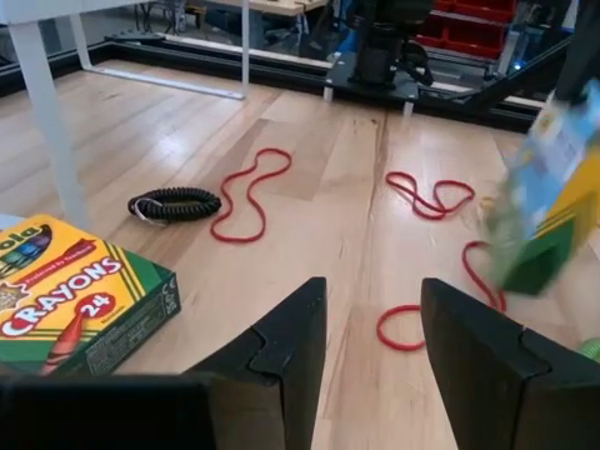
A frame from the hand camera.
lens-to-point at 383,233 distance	0.30 m
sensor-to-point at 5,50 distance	2.54 m
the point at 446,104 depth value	0.52 m
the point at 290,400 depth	0.07 m
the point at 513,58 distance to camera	3.24 m
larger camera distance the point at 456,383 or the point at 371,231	the point at 371,231
